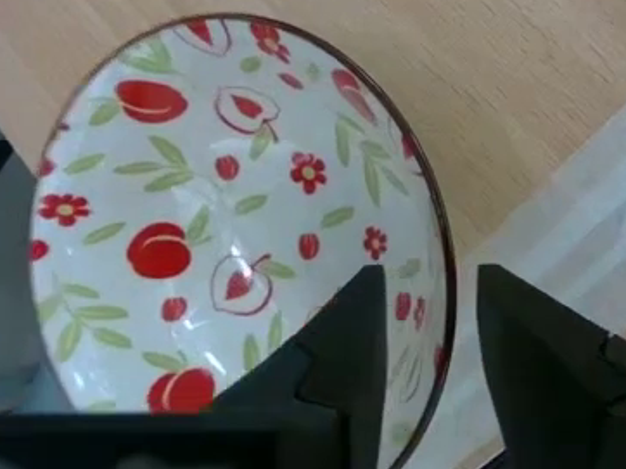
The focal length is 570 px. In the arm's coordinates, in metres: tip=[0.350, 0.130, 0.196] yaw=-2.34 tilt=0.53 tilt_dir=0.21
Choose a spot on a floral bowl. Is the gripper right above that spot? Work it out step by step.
Floral bowl: pixel (237, 177)
Spot straight below the gripper: (513, 255)
Error right in the picture ~ -0.080 m
Error up in the picture ~ 0.021 m
Picture right, in the arm's axes = (cos(yaw), sin(yaw)) = (cos(-2.34), sin(-2.34)) = (-0.696, -0.718)
Picture up, in the arm's axes = (-sin(yaw), cos(yaw)) = (0.718, -0.696)
Move = error right * picture right + error up * picture up = -0.080 * (-0.696, -0.718) + 0.021 * (0.718, -0.696) = (0.071, 0.043) m
Goal = tip + move = (0.350, 0.130) + (0.071, 0.043) = (0.421, 0.173) m
Length of the move = sqrt(0.071**2 + 0.043**2) = 0.083 m
Lined up (within 0.02 m)? 0.083 >= 0.02, so no
